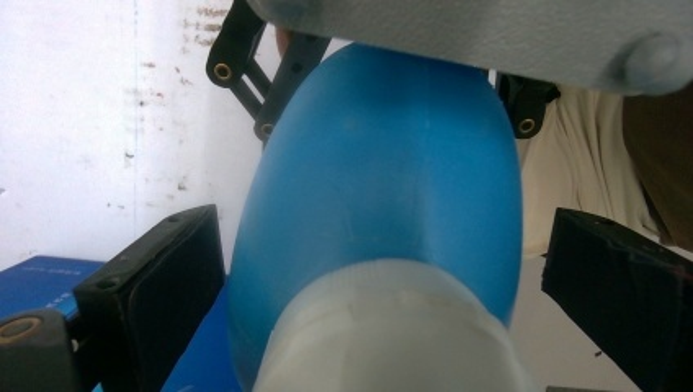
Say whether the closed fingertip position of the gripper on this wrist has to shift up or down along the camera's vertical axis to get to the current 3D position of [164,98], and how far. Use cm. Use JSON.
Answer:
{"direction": "up", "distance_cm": 8.9}

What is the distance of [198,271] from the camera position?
0.279ft

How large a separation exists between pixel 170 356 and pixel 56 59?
32.2 cm

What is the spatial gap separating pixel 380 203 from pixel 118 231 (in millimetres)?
327

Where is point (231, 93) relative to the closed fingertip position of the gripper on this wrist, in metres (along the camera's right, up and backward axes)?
(-0.106, 0.093, -0.182)

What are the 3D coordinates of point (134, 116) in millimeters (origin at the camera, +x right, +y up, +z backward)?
(-178, 67, -296)

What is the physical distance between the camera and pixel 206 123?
11.82 inches

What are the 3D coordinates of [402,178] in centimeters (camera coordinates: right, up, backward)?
(1.1, 0.4, -7.2)

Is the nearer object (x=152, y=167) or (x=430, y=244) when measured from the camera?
(x=430, y=244)

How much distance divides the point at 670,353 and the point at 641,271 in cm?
1.4

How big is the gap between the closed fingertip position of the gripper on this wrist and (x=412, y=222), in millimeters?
43

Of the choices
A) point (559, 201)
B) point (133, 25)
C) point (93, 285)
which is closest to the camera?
point (93, 285)

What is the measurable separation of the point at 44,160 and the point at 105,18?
131mm

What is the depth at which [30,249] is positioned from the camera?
0.318 metres

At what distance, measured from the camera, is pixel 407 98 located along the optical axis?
76 millimetres

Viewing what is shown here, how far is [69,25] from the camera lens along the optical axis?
0.912 ft

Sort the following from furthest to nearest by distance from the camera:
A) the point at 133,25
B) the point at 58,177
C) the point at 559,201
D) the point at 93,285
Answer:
the point at 559,201 → the point at 58,177 → the point at 133,25 → the point at 93,285

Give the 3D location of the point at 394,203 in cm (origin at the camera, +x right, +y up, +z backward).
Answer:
(1.0, -0.1, -7.2)

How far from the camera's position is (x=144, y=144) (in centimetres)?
30.2

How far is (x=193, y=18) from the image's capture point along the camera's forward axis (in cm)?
28.1

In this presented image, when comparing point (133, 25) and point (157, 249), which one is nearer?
point (157, 249)

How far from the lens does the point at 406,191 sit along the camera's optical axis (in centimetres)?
7.2

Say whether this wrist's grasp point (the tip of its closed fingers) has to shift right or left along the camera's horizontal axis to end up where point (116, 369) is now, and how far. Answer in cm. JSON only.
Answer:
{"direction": "left", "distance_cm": 5.0}

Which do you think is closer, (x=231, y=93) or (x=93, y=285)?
(x=93, y=285)

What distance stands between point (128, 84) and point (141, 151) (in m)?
0.055

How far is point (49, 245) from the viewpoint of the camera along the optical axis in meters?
0.319

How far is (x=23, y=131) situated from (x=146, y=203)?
0.367 feet
